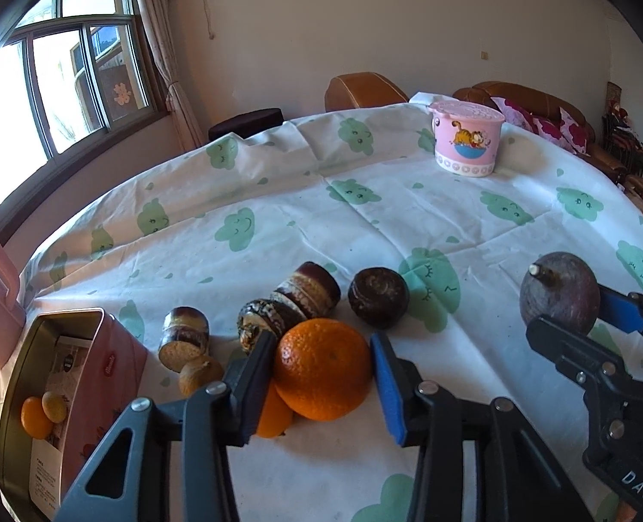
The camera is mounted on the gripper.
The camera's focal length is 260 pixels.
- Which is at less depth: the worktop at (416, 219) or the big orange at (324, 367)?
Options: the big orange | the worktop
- the big orange
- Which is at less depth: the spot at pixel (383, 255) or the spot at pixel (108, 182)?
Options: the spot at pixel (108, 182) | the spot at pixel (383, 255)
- the spot at pixel (383, 255)
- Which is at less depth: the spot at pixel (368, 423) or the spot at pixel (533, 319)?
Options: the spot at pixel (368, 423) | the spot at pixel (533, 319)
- the spot at pixel (533, 319)
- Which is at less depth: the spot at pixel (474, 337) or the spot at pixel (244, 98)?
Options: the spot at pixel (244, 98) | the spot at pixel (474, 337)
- the spot at pixel (474, 337)
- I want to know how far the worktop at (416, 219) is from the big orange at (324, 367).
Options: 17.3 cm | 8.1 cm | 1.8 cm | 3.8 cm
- 17.3 cm
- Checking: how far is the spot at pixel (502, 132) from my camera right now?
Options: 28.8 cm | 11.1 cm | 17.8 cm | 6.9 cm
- 28.8 cm
